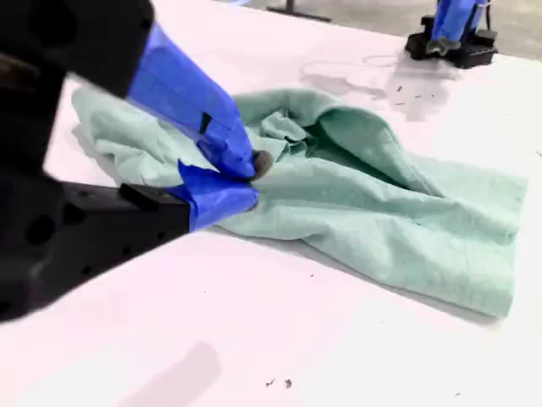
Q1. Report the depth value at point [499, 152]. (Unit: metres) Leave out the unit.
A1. 0.224

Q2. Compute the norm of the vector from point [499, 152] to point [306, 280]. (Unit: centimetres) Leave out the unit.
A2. 17.4

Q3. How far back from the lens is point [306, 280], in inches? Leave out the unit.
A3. 5.7

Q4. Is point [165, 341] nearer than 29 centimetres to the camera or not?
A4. Yes

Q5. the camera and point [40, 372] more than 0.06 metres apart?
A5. Yes

